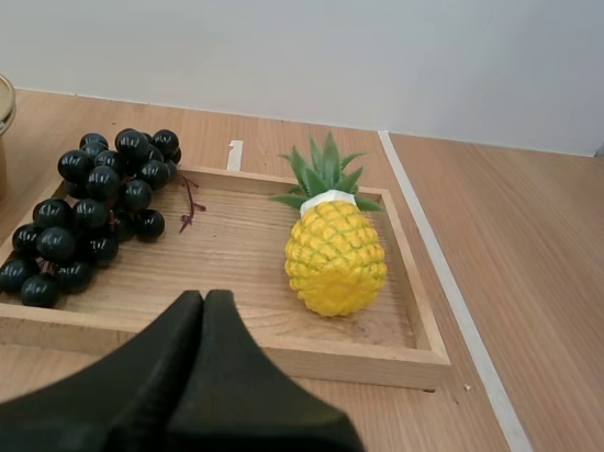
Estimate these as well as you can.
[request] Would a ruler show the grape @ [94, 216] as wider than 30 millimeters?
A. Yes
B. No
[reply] B.
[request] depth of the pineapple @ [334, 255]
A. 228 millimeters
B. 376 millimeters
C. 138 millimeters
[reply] A.
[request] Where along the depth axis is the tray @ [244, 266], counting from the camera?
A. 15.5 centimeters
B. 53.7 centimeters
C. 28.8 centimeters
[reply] C.
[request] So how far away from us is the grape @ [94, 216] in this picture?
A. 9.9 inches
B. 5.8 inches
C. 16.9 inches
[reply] A.
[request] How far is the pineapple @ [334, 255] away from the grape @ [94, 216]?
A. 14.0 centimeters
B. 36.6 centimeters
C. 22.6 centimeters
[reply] A.
